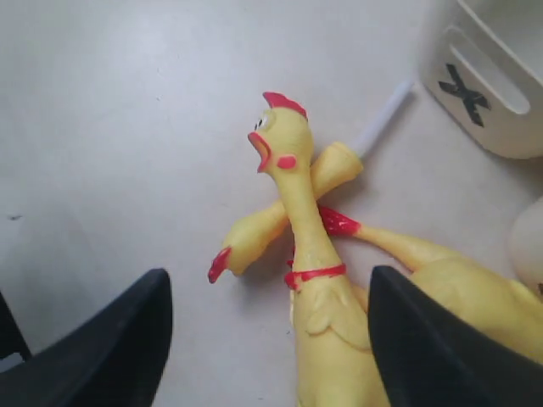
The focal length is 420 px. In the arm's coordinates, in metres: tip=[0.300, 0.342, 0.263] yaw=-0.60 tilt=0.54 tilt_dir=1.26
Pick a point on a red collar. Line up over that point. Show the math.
Red collar: pixel (293, 277)
Where the gripper would land: (311, 273)
Error right in the picture ≈ -0.015 m
Error up in the picture ≈ -0.004 m
Picture right, in the arm's axes = (cos(yaw), sin(yaw)) = (cos(-0.60), sin(-0.60)) = (0.825, -0.565)
Picture up, in the arm's axes = (-sin(yaw), cos(yaw)) = (0.565, 0.825)
Move = error right * picture right + error up * picture up = -0.015 * (0.825, -0.565) + (-0.004) * (0.565, 0.825) = (-0.015, 0.005) m
Target = tip + move = (0.300, 0.342) + (-0.015, 0.005) = (0.285, 0.347) m
Length of the move = sqrt((-0.015)^2 + 0.005^2) = 0.016 m
Already lined up (within 0.02 m)? 0.016 < 0.02, so yes
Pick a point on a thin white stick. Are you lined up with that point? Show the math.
Thin white stick: pixel (362, 144)
Where the gripper would land: (311, 273)
Error right in the picture ≈ 0.046 m
Error up in the picture ≈ 0.121 m
Picture right, in the arm's axes = (cos(yaw), sin(yaw)) = (cos(-0.60), sin(-0.60)) = (0.825, -0.565)
Picture up, in the arm's axes = (-sin(yaw), cos(yaw)) = (0.565, 0.825)
Move = error right * picture right + error up * picture up = 0.046 * (0.825, -0.565) + 0.121 * (0.565, 0.825) = (0.106, 0.074) m
Target = tip + move = (0.300, 0.342) + (0.106, 0.074) = (0.406, 0.416) m
Length of the move = sqrt(0.106^2 + 0.074^2) = 0.129 m
Lined up (within 0.02 m)? 0.129 >= 0.02, so no
